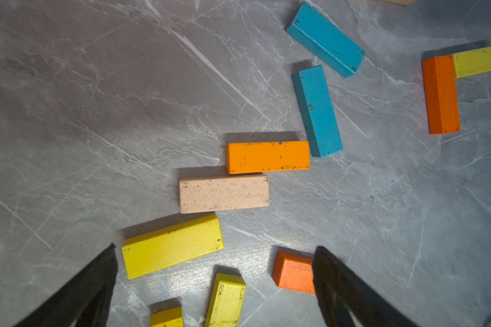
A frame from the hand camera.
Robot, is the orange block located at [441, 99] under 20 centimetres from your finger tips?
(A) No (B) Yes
A
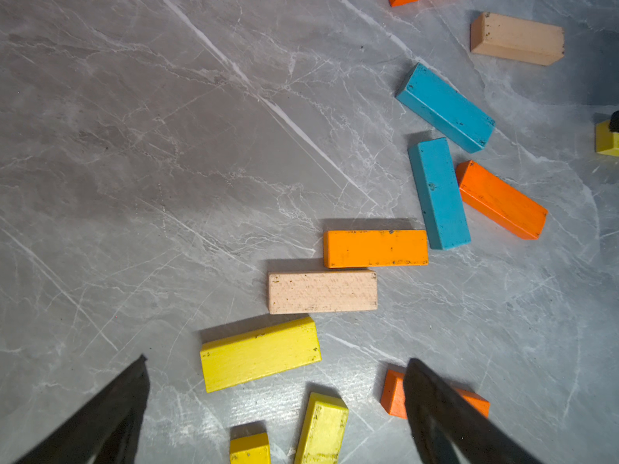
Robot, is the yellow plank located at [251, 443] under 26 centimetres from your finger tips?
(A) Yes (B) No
A
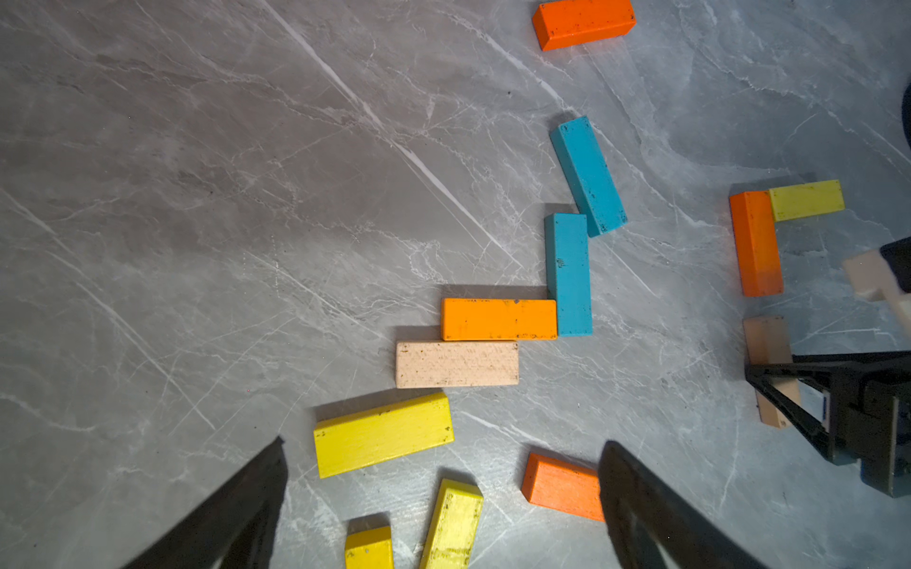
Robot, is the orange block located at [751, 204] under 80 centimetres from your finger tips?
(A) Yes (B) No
A
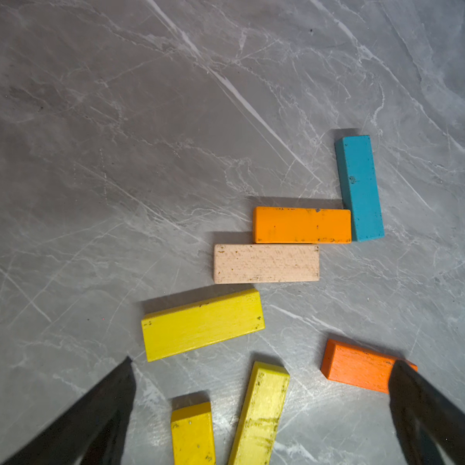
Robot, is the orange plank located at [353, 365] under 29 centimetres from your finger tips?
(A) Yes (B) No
A
